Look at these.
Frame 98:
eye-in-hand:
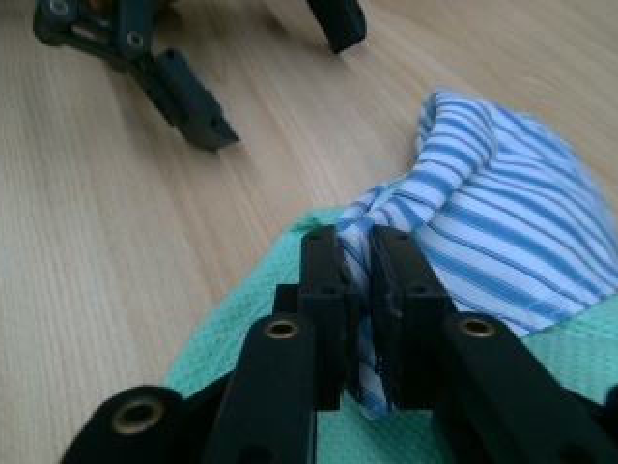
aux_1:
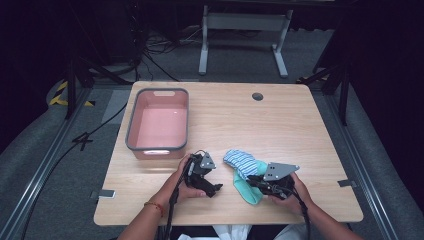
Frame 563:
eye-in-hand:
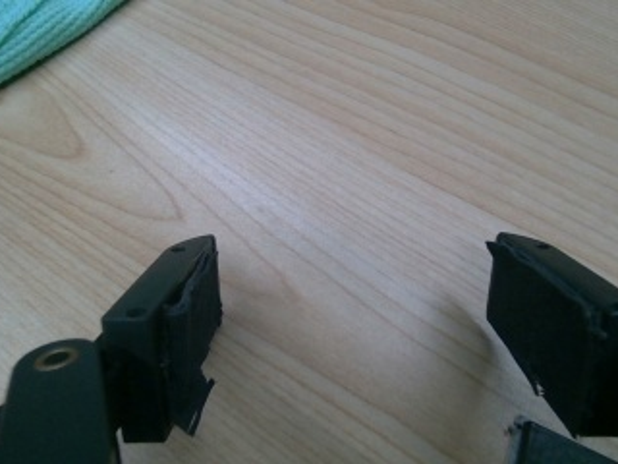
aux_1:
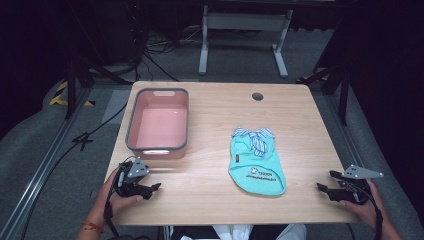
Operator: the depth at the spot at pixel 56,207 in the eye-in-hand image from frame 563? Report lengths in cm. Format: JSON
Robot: {"answer_cm": 12.9}
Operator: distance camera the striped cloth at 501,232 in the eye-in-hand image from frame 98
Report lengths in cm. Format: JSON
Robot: {"answer_cm": 13.3}
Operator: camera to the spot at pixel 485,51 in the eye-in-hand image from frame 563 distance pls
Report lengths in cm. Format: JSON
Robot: {"answer_cm": 16.5}
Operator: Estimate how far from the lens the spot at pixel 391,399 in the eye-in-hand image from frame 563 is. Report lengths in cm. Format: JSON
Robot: {"answer_cm": 10.9}
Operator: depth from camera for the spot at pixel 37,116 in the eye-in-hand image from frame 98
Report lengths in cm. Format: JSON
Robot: {"answer_cm": 18.6}
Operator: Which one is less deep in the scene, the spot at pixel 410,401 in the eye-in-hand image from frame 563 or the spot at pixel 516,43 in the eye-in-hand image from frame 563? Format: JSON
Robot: {"answer": "spot at pixel 410,401 in the eye-in-hand image from frame 563"}
